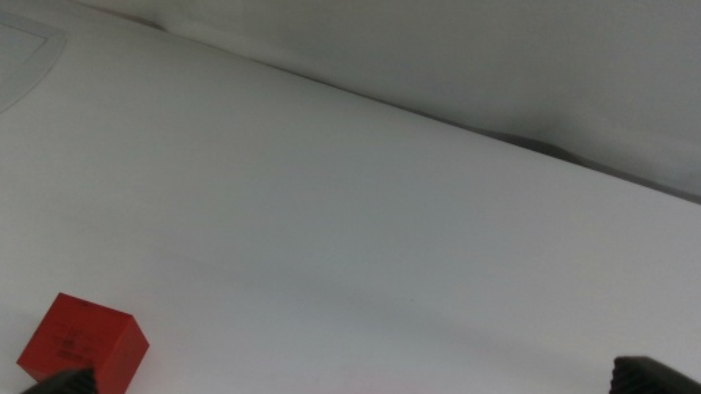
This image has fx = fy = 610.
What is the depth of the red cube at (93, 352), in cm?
38.0
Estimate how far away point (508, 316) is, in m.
0.453
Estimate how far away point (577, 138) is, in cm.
53.7
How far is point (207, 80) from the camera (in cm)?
56.6
